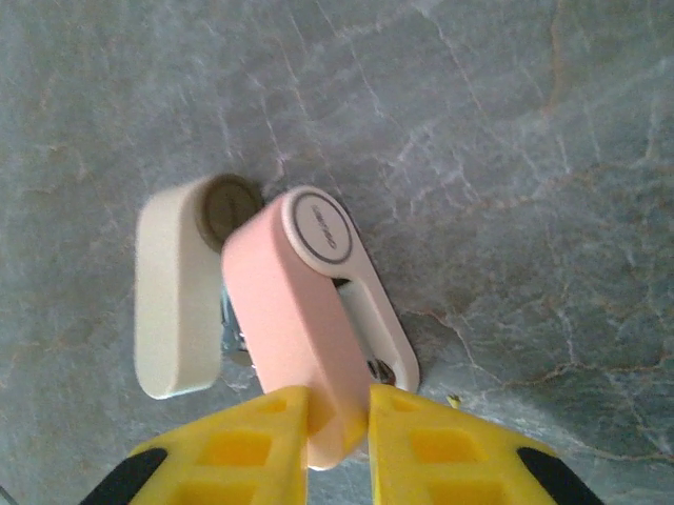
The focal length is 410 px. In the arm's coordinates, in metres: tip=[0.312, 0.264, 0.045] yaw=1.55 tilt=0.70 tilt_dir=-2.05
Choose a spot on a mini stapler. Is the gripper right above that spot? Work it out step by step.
Mini stapler: pixel (295, 317)
Where the gripper would land: (342, 403)
Offset right in the picture ≈ -0.009 m
Offset up in the picture ≈ 0.020 m
Picture right, in the arm's axes = (cos(yaw), sin(yaw)) = (cos(1.55), sin(1.55)) = (0.021, 1.000)
Picture up, in the arm's axes = (-sin(yaw), cos(yaw)) = (-1.000, 0.021)
Move = offset right × picture right + offset up × picture up = -0.009 × (0.021, 1.000) + 0.020 × (-1.000, 0.021) = (-0.020, -0.009) m
New position = tip + move = (0.312, 0.264) + (-0.020, -0.009) = (0.292, 0.255) m
Length of the move = √((-0.020)² + (-0.009)²) = 0.022 m
Lined up (within 0.02 m)? 0.022 ≥ 0.02, so no
